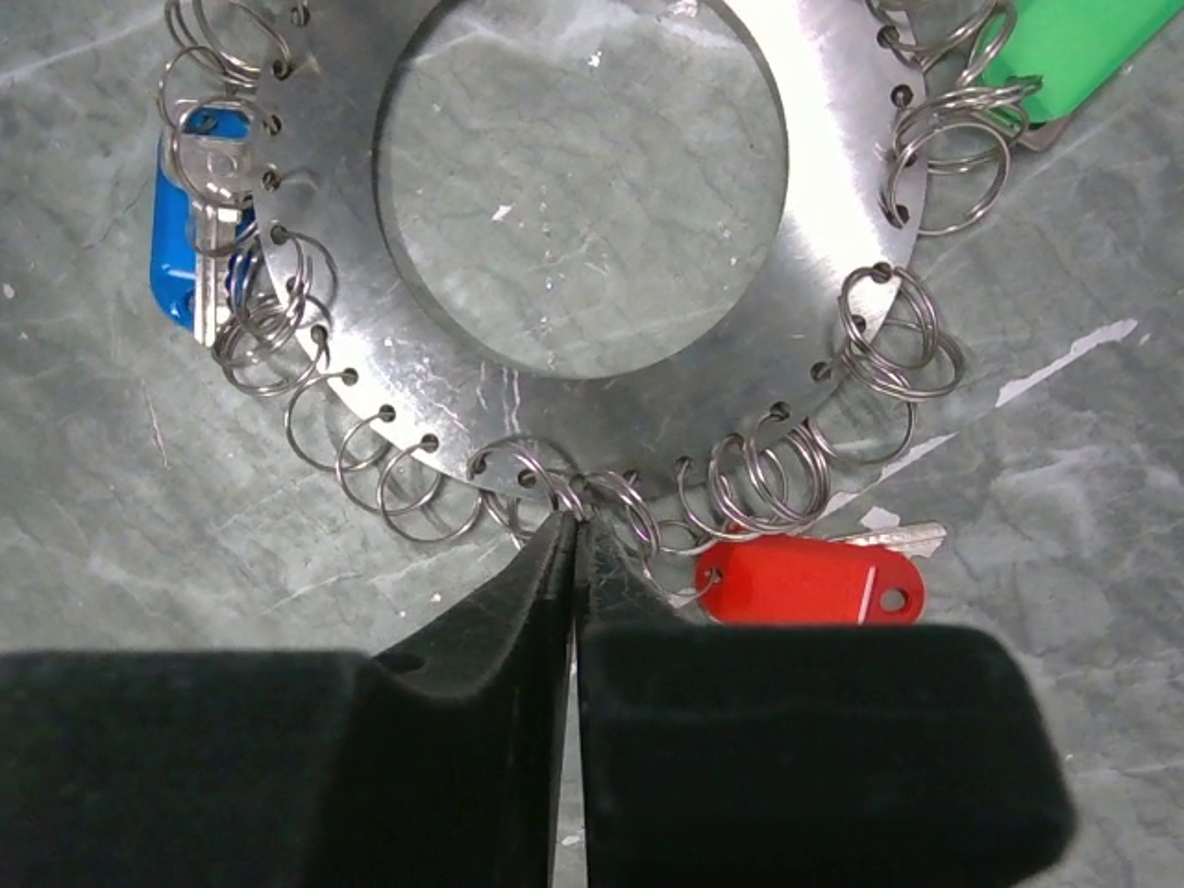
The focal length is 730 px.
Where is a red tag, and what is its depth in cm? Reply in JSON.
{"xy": [809, 579], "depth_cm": 15.3}
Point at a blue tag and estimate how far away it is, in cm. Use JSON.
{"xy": [185, 241], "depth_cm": 16.1}
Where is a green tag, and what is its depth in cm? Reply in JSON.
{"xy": [1083, 47], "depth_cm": 13.4}
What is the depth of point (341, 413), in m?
0.17
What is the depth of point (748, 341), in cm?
15.1
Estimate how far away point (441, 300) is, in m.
0.16
